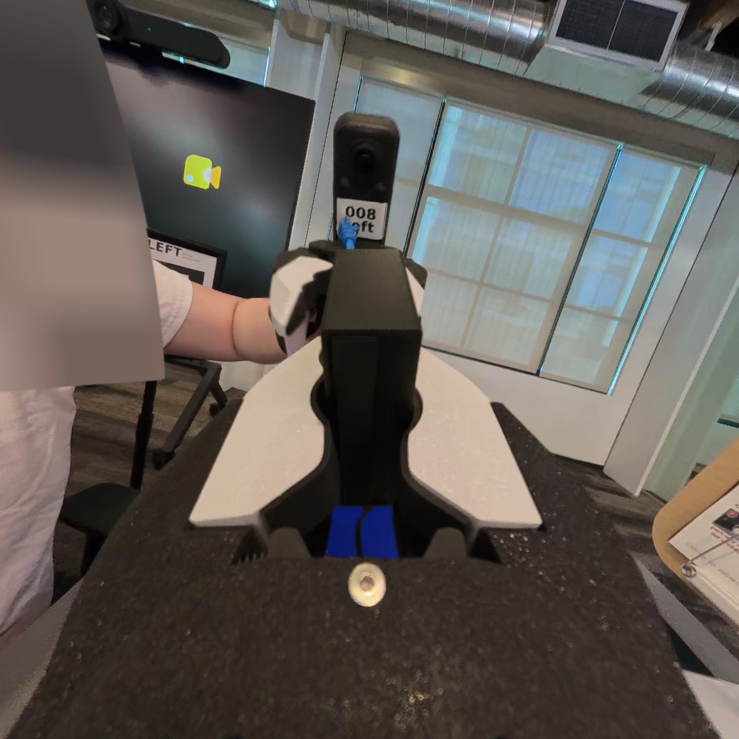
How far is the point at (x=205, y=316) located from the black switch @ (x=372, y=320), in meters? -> They're about 0.402 meters apart.
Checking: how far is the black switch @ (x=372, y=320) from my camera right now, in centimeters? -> Somewhere near 7.9 centimeters.
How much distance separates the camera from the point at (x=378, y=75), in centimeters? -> It's about 251.3 centimeters away.
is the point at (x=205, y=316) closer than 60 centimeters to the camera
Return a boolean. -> true
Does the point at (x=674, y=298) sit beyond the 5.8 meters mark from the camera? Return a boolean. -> false
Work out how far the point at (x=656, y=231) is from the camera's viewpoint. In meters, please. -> That's 2.752 meters.
